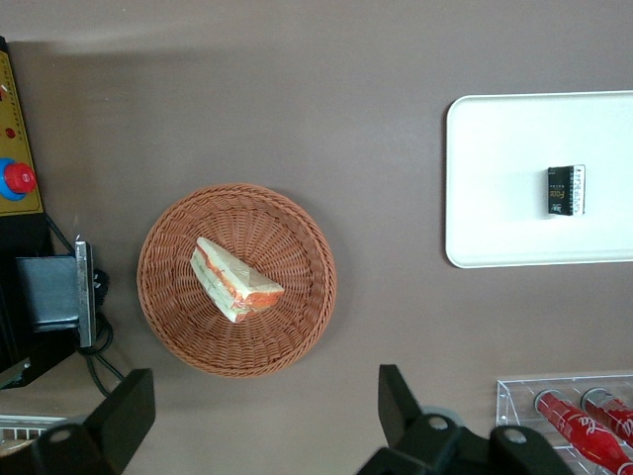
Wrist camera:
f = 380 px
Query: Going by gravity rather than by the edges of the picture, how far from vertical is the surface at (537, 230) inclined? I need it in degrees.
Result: 89
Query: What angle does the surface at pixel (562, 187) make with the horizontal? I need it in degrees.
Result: 86
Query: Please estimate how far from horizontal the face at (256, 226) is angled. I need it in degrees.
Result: 7
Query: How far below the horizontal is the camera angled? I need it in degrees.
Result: 83
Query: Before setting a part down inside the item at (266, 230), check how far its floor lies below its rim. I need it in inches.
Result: 2
